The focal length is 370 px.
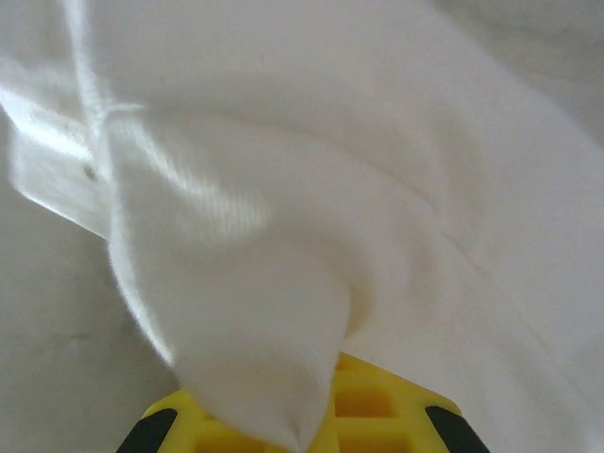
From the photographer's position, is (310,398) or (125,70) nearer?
(310,398)

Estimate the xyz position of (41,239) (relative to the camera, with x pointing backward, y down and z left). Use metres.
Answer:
(-0.094, 0.003, 0.065)

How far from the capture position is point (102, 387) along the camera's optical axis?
4.00 inches

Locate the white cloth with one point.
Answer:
[256,312]

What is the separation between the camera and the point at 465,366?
0.445ft

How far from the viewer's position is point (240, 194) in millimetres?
101

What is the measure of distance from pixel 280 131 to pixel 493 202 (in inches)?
3.36

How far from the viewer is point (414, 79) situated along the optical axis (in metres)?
0.124

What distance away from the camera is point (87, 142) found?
0.312ft

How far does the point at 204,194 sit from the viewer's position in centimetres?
9.8

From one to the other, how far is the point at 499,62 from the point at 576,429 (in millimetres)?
161

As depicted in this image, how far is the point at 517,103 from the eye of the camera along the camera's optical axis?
0.454 feet

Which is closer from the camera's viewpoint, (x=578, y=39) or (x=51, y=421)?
(x=51, y=421)

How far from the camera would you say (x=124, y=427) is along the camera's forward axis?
10.4 cm

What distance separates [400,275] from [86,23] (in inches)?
4.50

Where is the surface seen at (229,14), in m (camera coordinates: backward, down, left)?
(-0.104, -0.060, 0.019)

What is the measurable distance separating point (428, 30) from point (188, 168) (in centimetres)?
9.2

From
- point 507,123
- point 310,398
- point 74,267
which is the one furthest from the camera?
point 507,123
